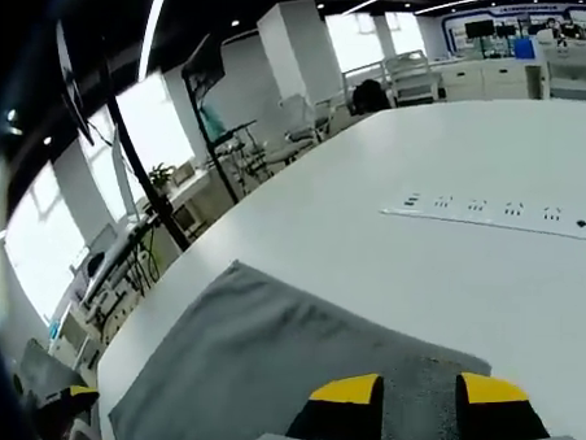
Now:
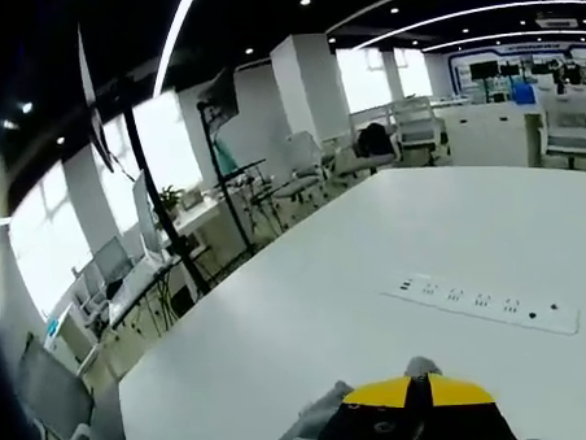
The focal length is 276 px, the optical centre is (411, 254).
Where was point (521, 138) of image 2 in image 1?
[522, 89]
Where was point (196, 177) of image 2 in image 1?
[188, 154]
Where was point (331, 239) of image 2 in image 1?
[323, 172]
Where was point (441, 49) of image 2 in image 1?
[434, 12]
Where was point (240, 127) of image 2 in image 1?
[230, 99]
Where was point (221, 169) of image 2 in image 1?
[209, 135]
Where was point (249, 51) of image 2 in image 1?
[235, 23]
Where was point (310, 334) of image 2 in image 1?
[293, 267]
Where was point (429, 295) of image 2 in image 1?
[443, 207]
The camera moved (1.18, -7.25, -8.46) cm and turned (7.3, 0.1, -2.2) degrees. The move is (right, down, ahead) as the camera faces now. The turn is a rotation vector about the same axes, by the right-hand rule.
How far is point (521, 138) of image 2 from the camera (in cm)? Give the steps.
In image 1: (522, 89)
Lens distortion: too large to triangulate
Estimated depth ≈ 217.7 cm
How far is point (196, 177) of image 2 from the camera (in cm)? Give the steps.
In image 1: (188, 154)
Lens distortion: too large to triangulate
Estimated depth ≈ 323.0 cm
